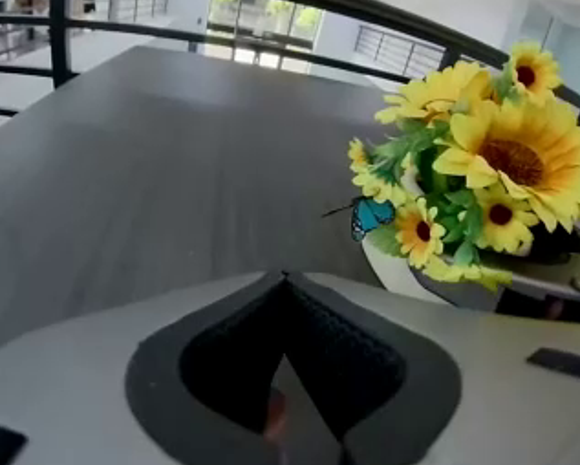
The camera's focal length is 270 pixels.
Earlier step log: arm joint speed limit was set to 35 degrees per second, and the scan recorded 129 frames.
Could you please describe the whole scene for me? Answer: The view looks past dark gripper jaws towards a broad, dark grey surface. A bunch of yellow flowers with green leaves is on the right. Dark railings and a bright interior with glass doors or windows can be seen in the background.
Could you tell me how far apart point (326, 96) and the grey table at (130, 167) really are, in millimeters? Answer: 458 millimetres.
Estimate depth: the grey table at (130, 167). Use millimeters. Answer: 263 millimetres.
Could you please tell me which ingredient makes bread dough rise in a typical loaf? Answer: Yeast.
Camera distance of point (194, 83), in millimeters? Answer: 454 millimetres.
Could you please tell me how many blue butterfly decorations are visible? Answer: One blue butterfly.
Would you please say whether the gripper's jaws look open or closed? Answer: The tips of the gripper's two jaws appear to be touching, so it looks closed.
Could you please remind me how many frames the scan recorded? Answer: The scan recorded 129 frames.
Figure out whether point (326, 96) or point (337, 262) is nearer the camera. Answer: Point (337, 262).
